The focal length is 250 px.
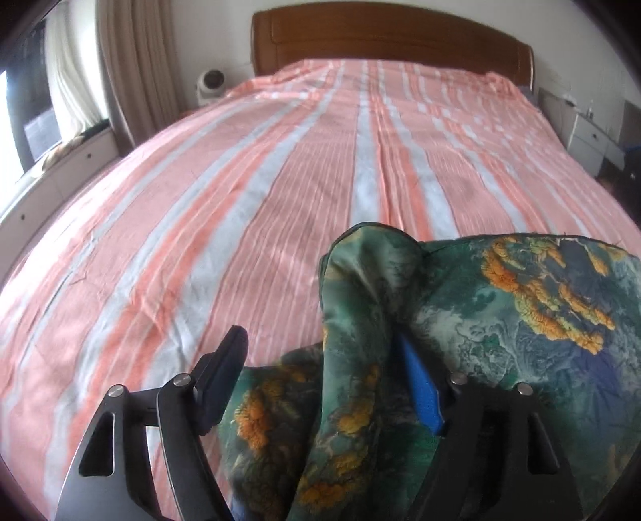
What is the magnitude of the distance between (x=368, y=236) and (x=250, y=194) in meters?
0.201

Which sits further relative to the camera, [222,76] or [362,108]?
[222,76]

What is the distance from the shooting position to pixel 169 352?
6.00 inches

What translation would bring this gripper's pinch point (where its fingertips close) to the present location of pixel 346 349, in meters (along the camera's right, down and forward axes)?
(0.011, -0.003, -0.038)

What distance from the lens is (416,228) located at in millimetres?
234

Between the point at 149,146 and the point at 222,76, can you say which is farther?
the point at 222,76

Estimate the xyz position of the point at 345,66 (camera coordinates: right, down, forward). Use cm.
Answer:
(14.1, -104.9, 98.5)

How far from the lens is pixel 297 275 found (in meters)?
0.196

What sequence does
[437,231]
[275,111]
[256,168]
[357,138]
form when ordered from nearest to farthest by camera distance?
1. [437,231]
2. [256,168]
3. [357,138]
4. [275,111]

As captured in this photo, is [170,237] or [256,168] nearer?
[170,237]

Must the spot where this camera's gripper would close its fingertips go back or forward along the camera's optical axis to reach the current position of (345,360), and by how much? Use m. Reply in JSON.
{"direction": "back", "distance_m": 0.040}

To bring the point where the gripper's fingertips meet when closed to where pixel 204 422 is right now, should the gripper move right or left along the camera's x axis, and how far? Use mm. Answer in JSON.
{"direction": "left", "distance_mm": 36}

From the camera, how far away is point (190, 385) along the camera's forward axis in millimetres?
67

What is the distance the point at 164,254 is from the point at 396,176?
298mm

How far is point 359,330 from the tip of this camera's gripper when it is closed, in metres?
0.039

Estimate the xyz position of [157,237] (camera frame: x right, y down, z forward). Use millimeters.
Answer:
(-181, -33, 236)

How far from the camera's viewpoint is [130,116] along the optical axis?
119.4 cm

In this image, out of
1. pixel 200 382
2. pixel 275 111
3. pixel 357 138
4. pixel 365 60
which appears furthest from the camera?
pixel 365 60

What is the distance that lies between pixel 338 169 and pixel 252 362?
0.269m

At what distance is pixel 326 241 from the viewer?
0.224 metres

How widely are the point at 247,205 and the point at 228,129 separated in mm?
324

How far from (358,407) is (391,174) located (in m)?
0.305

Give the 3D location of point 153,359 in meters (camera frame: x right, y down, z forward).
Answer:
(-0.124, 0.070, 0.148)

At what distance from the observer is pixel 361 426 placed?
0.076 meters

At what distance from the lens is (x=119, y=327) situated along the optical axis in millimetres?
163

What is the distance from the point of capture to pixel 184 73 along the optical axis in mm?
1413
